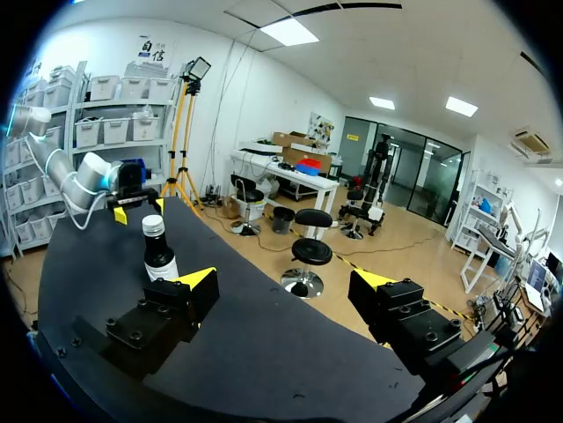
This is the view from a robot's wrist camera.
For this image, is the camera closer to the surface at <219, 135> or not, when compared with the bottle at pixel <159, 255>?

no

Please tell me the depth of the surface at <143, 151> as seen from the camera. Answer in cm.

163.2cm

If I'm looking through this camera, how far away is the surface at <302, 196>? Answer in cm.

344.3cm

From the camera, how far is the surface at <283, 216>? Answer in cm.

218.3cm

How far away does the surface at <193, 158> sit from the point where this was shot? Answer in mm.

2246mm

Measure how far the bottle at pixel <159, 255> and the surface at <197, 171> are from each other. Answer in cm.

244.2cm

